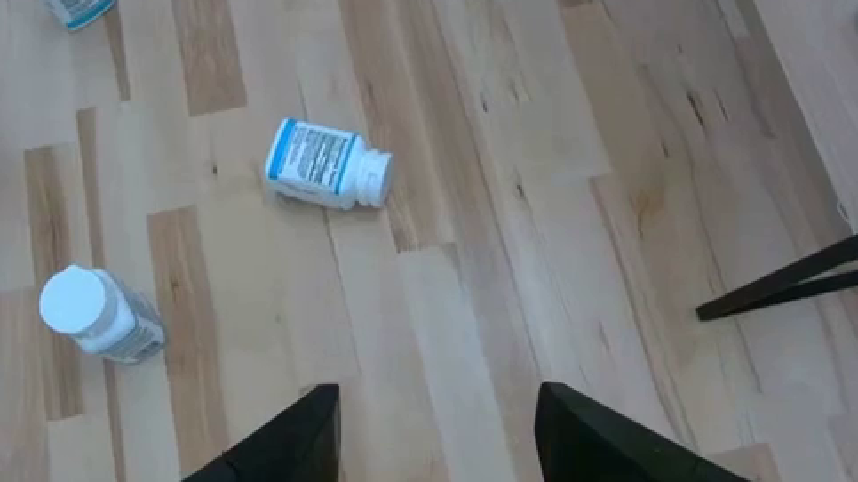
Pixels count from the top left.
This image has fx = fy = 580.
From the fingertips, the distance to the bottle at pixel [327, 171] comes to thirty-one centimetres.
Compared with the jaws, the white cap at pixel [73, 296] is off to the left.
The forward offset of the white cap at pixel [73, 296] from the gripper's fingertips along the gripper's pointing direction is twenty-two centimetres.
